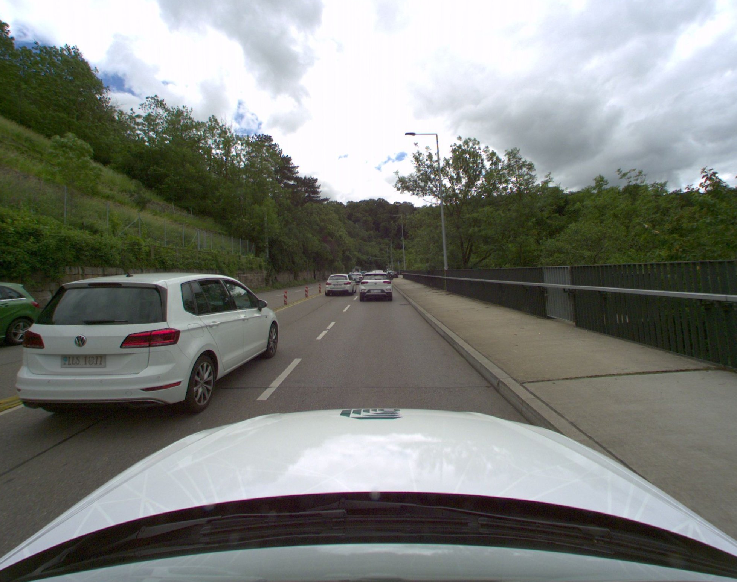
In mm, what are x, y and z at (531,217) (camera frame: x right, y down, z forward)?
(9195, -4145, 20634)

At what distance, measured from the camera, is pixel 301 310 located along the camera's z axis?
15.5 m

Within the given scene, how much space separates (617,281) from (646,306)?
79 centimetres

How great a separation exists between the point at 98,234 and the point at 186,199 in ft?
89.5

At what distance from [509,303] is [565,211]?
11.3 metres

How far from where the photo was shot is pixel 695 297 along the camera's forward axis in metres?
4.71

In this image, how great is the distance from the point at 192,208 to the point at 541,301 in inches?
1613

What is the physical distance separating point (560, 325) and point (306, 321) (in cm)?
727

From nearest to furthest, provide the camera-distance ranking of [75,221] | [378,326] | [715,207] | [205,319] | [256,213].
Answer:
[205,319] < [715,207] < [378,326] < [75,221] < [256,213]

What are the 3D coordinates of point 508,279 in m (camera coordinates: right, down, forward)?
(4.49, -0.38, 11.78)

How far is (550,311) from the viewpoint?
909 centimetres

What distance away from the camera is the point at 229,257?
30423 millimetres

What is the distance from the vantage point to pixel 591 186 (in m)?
21.8

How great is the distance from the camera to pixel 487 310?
1168cm

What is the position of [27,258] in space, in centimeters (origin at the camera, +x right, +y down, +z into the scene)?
(-1109, -106, 1169)

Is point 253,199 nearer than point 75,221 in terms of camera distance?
No

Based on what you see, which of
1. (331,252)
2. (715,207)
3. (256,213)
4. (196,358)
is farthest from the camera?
(331,252)

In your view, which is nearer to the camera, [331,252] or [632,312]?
[632,312]

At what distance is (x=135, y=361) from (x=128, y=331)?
261 millimetres

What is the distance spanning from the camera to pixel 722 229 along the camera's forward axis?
8102mm

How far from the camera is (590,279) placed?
23.7 ft

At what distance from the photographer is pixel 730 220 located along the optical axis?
6807 millimetres

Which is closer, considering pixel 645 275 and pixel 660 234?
pixel 645 275
